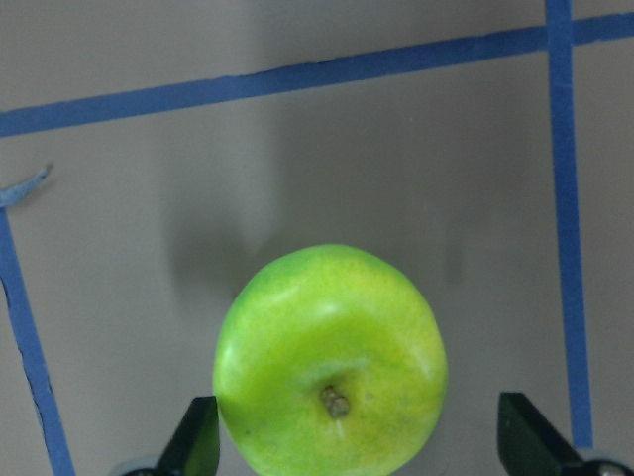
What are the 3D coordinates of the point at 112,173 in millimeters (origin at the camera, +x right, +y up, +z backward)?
(-86, 28, -190)

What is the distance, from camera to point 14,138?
0.614ft

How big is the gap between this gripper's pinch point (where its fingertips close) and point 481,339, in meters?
0.076

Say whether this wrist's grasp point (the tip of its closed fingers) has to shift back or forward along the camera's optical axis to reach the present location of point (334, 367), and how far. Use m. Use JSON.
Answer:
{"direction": "back", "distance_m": 0.019}

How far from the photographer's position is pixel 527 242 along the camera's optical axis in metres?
0.198

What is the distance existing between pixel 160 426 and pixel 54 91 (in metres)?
0.151

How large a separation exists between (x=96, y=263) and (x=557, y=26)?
213mm

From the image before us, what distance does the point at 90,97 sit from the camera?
0.607ft

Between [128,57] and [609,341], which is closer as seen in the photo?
[128,57]

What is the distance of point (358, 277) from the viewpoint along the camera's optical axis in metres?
0.145

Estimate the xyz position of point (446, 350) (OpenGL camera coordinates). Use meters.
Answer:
(0.057, -0.050, -0.206)

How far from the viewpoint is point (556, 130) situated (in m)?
0.190

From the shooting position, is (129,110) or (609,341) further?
(609,341)

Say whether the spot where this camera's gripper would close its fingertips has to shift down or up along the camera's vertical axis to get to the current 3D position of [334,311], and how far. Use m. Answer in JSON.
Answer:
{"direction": "up", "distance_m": 0.036}

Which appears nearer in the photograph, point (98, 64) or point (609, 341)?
point (98, 64)

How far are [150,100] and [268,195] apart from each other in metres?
0.061

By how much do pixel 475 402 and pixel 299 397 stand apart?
10.7cm

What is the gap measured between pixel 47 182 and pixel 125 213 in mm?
34

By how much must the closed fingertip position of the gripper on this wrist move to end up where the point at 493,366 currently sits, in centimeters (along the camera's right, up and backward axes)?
(6.6, 0.0, -4.8)

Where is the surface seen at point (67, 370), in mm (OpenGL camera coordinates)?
(-112, -58, -204)

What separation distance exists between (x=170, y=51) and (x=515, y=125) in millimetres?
143

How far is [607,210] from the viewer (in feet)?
0.644

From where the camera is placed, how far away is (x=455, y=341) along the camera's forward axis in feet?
0.674

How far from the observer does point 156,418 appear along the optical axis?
0.688ft

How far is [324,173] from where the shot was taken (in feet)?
0.630
